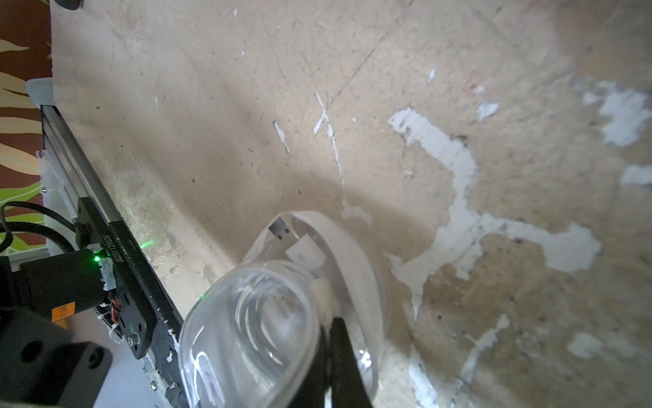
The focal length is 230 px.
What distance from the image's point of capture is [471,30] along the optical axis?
0.236 feet

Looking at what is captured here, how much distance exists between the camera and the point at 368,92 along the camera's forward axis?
91mm

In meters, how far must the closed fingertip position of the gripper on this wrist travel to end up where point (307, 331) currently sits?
0.01

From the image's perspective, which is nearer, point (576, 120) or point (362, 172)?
point (576, 120)

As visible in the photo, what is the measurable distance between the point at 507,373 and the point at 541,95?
0.09 meters

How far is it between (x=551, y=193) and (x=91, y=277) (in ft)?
1.22

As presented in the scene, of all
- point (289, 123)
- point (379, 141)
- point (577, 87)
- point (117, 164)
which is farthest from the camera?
point (117, 164)

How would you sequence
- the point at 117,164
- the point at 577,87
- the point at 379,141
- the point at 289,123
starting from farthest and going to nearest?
the point at 117,164, the point at 289,123, the point at 379,141, the point at 577,87

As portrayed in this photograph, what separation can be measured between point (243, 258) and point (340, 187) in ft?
0.28

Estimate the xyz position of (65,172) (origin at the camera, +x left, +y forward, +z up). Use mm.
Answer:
(392, 345, 43)

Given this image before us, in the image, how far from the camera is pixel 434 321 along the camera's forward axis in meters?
0.09

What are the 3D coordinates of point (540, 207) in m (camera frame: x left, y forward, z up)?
(-0.065, 0.069, -0.001)

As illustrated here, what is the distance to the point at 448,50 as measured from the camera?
7.6 cm

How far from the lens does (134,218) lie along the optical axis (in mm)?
234

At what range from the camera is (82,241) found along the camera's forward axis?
0.942ft

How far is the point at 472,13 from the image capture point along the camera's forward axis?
71mm

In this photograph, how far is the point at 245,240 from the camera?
0.14 metres

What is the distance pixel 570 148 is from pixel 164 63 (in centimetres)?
22.8

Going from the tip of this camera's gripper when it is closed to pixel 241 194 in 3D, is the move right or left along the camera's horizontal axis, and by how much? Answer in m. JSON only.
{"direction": "left", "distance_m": 0.051}

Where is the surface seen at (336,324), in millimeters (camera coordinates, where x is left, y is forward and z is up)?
(-5, 88, -44)

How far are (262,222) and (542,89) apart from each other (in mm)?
127

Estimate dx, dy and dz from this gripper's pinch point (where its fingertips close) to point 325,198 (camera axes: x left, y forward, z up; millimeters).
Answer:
(0, 13, 53)

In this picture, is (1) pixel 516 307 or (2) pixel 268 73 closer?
(1) pixel 516 307

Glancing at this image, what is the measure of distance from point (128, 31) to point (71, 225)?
0.26m

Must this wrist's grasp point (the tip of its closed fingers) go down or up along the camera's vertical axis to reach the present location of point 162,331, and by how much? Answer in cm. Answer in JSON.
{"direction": "down", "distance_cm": 7.0}

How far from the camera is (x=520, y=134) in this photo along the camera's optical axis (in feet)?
0.23

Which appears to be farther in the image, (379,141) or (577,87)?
(379,141)
